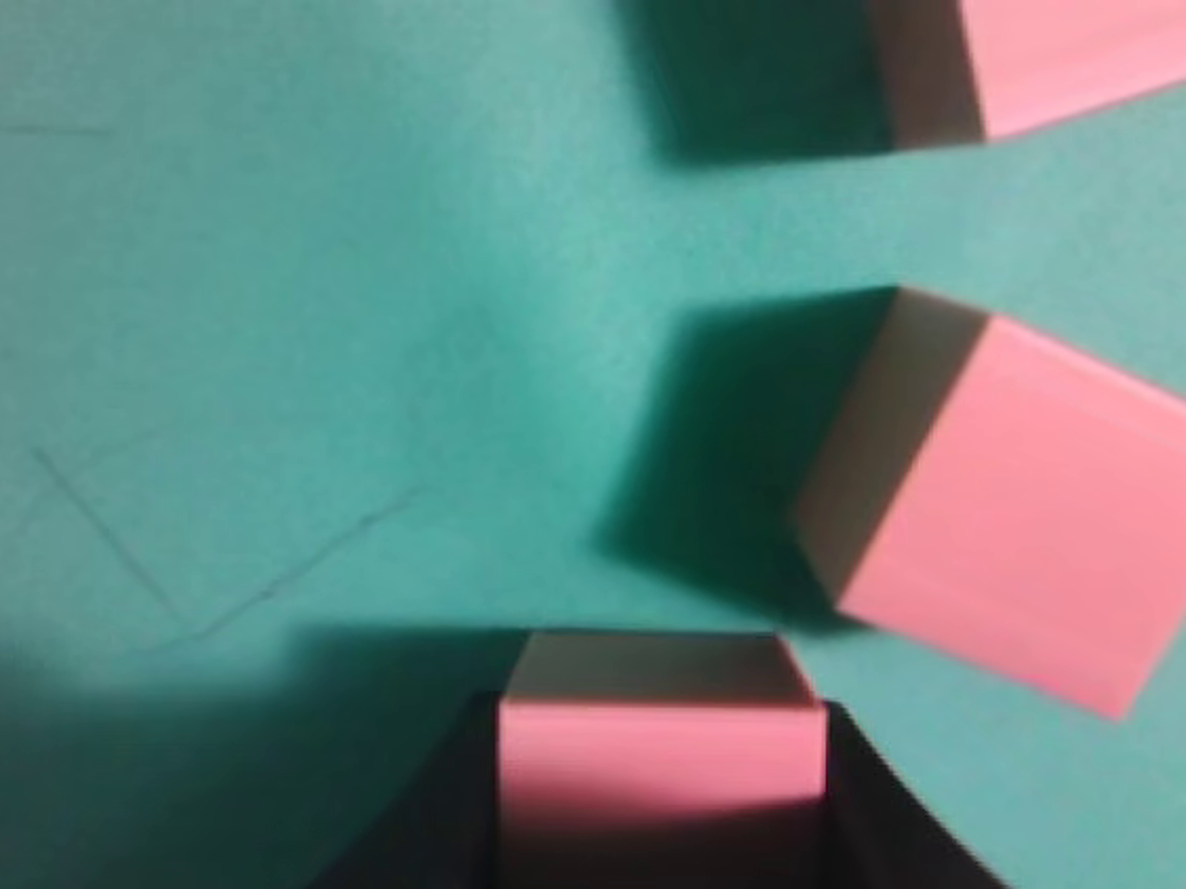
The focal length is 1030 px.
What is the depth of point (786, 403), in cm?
11.8
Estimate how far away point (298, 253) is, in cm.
11.1
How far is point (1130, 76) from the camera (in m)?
0.083
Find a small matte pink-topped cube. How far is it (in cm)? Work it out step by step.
Position in the image: (1018, 506)
Opposite edges: (956, 655), (1094, 360)
Apparent size = √((1094 − 956)² + (655 − 360)²) = 326 px
Physical size ≈ 2.9 cm
Depth = focal length × physical size ÷ apparent size = 1030 × 2.9 ÷ 326 = 9.2 cm
